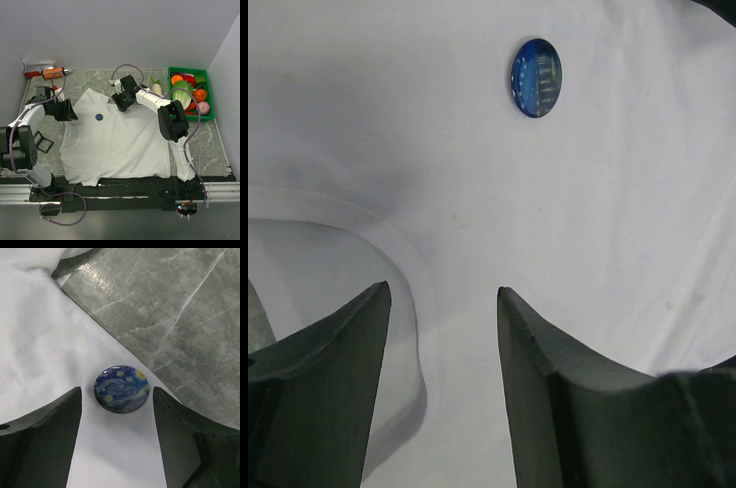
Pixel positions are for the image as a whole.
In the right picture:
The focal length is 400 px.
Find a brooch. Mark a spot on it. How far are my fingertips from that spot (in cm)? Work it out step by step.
Where the fingertips would meet: at (442, 293), depth ≈ 14.9 cm
Brooch: at (535, 77), depth ≈ 23.0 cm
Ahead = object depth − fingertip depth = 23.0 − 14.9 = 8.1 cm
Right of the fingertips ≈ 5.1 cm
Down from the fingertips ≈ -11.6 cm
Straight-line distance = √(ahead² + right² + down²) = √(8.1² + 5.1² + (-11.6)²) = 15.0 cm
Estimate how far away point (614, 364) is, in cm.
7.9
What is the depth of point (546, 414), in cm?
6.5
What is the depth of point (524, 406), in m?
0.09
